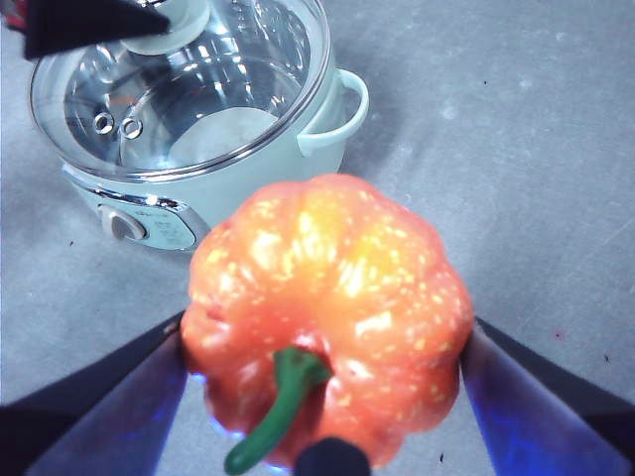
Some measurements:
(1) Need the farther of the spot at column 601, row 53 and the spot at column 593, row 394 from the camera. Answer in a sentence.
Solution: That would be the spot at column 601, row 53.
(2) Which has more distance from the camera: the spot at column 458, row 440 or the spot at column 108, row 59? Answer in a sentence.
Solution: The spot at column 108, row 59 sits farther back.
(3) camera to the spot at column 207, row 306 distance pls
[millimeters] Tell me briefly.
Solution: About 111 mm.
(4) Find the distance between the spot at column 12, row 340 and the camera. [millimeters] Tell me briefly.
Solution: Depth: 411 mm.
